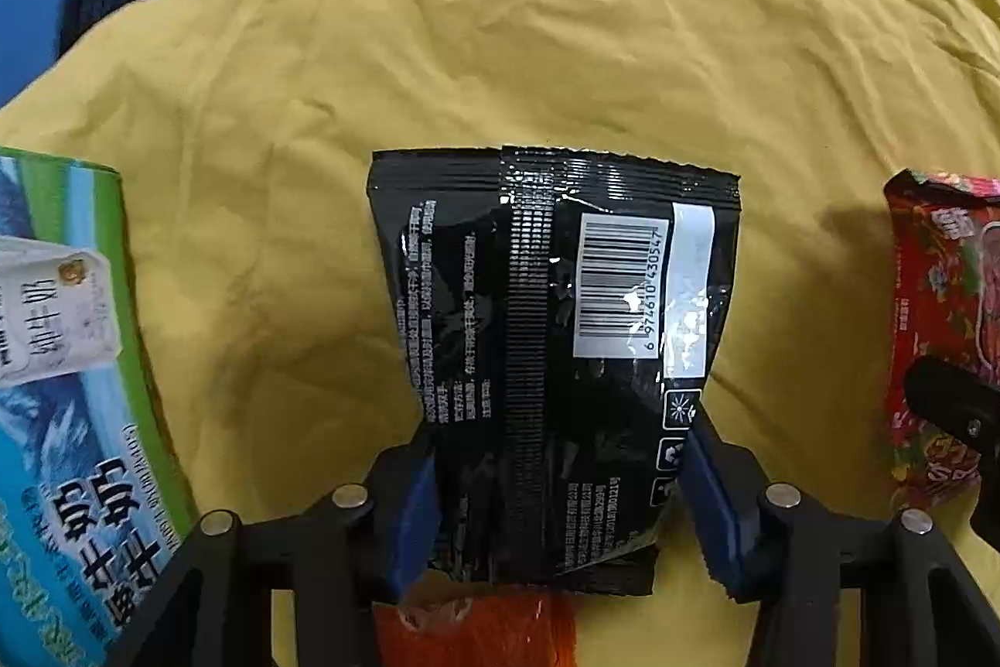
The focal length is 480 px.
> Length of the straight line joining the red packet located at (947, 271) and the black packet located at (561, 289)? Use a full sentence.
The Euclidean distance from the red packet located at (947, 271) to the black packet located at (561, 289) measures 11.1cm.
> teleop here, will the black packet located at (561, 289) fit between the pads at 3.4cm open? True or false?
false
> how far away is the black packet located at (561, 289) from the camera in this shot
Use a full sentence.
The distance between the lens and the black packet located at (561, 289) is 9.0cm.
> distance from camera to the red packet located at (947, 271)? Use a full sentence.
From the viewpoint of this photo, the red packet located at (947, 271) is 10.2cm away.
